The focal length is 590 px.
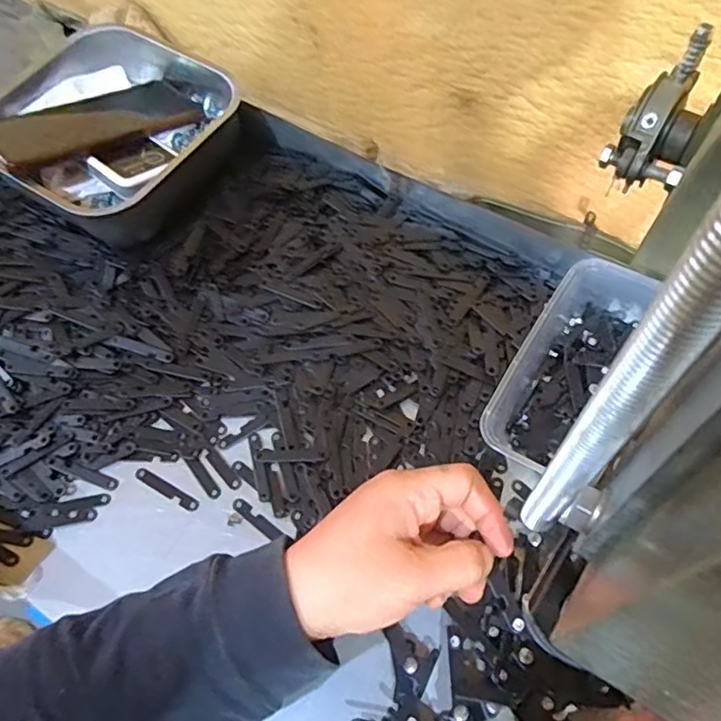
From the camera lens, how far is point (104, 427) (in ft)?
1.379

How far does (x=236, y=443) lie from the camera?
1.342ft

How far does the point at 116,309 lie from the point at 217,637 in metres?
0.290

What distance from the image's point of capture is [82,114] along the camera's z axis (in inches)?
21.32

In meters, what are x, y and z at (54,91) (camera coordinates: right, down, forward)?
(-0.261, -0.228, 0.531)

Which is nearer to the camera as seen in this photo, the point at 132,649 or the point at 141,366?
the point at 132,649

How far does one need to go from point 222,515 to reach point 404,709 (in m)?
0.163

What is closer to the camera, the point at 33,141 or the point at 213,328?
the point at 213,328

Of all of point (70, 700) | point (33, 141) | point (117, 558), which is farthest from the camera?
point (33, 141)

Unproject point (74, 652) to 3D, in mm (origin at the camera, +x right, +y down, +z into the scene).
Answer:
(-133, 136, 268)

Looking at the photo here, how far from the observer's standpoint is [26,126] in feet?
1.675

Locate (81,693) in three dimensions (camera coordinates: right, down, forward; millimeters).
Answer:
(-125, 149, 256)

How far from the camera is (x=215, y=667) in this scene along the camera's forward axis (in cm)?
25.6

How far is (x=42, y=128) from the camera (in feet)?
1.705

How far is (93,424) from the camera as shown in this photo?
422 millimetres

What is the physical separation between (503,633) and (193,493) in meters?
0.216

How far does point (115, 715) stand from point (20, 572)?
0.548ft

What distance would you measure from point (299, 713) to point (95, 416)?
0.246 meters

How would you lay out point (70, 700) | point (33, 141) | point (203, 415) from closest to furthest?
point (70, 700), point (203, 415), point (33, 141)

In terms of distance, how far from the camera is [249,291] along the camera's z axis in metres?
0.463

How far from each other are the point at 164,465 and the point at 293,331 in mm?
132

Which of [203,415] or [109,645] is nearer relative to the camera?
[109,645]

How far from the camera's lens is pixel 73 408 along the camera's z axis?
0.430m
